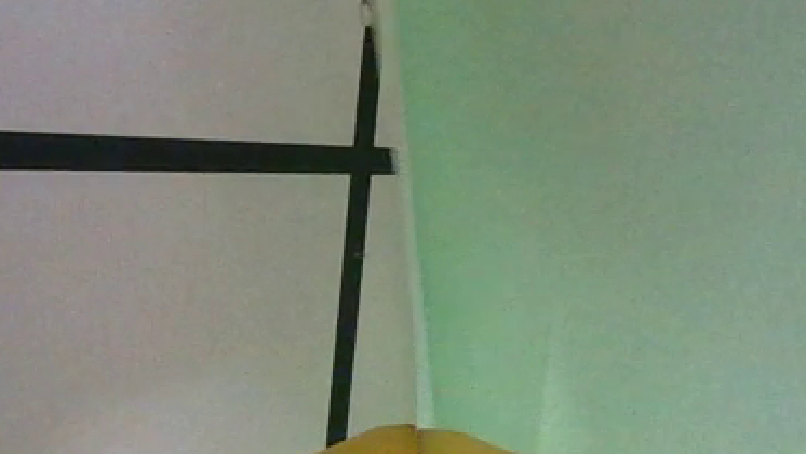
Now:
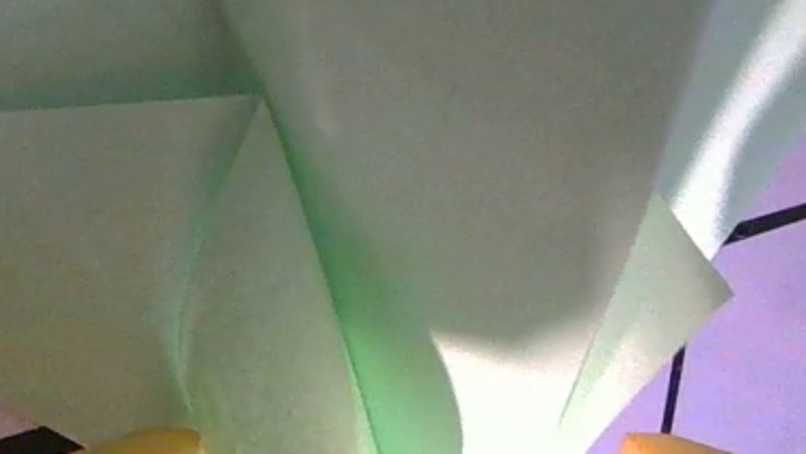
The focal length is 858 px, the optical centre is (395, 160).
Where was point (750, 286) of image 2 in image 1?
out of view
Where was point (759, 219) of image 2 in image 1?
out of view
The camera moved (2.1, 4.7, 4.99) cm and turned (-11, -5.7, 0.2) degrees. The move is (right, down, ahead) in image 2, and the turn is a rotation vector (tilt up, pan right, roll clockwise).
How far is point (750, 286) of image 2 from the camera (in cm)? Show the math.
In image 1: out of view, so can't triangulate
Depth by eye ~ 17.6 cm
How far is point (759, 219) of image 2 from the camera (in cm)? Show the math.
In image 1: out of view, so can't triangulate
Depth by eye ~ 17.1 cm
